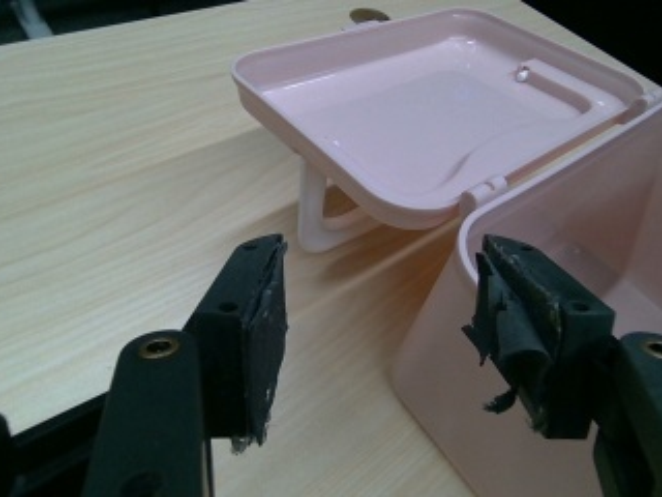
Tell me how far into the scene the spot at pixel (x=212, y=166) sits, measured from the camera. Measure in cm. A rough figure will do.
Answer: 34 cm.
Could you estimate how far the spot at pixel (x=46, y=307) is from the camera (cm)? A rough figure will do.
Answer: 26 cm.
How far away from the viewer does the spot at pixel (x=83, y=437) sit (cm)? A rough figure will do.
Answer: 7 cm.
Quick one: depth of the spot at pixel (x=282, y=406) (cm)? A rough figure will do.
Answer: 24 cm.
